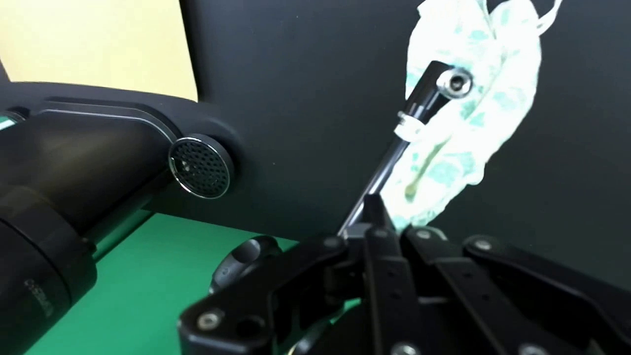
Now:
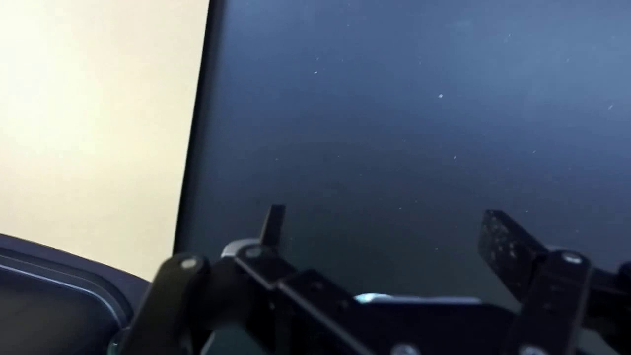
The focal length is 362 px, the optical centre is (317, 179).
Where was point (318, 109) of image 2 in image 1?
out of view
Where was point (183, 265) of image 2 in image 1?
on the gripper
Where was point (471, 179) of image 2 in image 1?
out of view
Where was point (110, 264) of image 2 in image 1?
[146, 89]
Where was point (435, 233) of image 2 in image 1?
out of view
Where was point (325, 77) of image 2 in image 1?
out of view
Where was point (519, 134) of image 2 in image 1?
out of view
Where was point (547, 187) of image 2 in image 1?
out of view
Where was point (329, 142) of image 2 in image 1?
out of view
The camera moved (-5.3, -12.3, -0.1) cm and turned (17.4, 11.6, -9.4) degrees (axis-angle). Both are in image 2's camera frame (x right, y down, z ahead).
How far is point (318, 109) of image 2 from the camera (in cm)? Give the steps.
In image 1: out of view, so can't triangulate
Depth ~ 36.3 cm
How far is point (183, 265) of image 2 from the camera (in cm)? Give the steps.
In image 1: it moves with the camera, so can't triangulate
Depth ~ 10.5 cm
